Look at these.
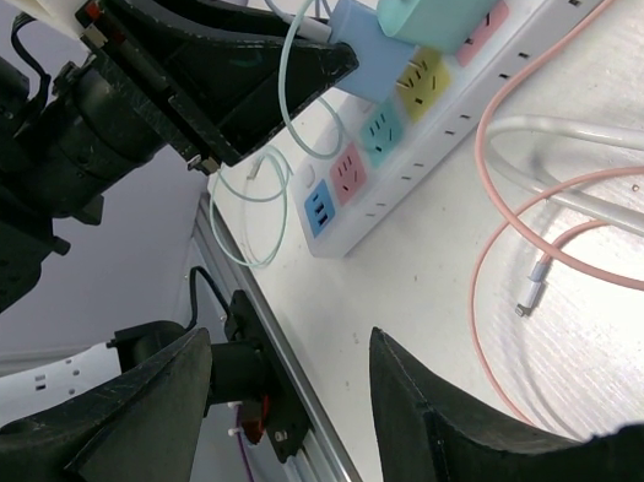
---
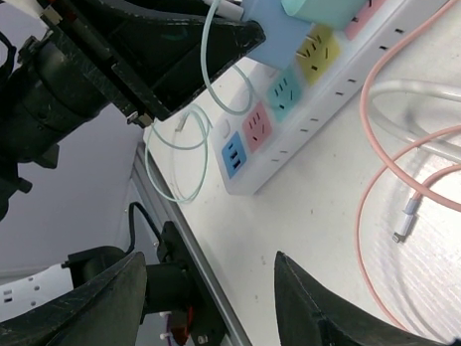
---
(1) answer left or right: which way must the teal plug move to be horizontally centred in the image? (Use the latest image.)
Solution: Left
